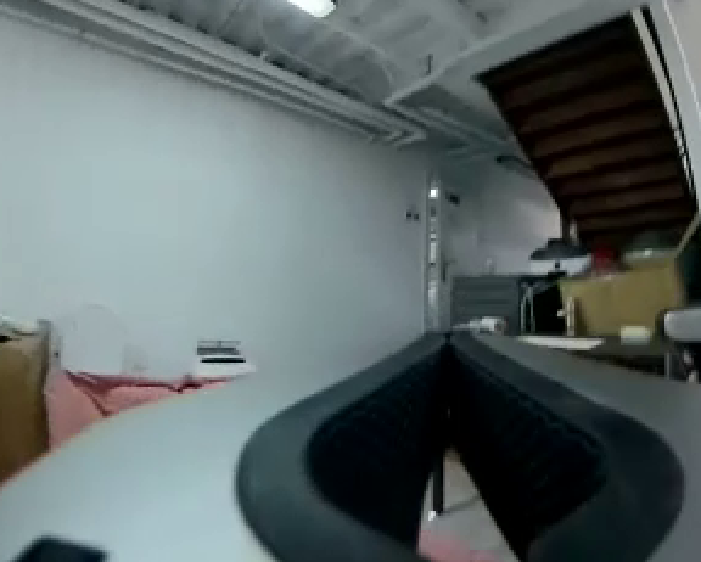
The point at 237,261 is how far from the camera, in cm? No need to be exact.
Maybe 283 cm.
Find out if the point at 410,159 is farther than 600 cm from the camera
No
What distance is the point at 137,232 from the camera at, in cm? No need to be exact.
It's 244 cm away.
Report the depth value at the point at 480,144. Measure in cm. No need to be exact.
360 cm from the camera.
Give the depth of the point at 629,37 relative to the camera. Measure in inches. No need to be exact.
The depth is 59 in.
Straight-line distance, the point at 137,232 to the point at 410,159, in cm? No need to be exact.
I'd say 268 cm.
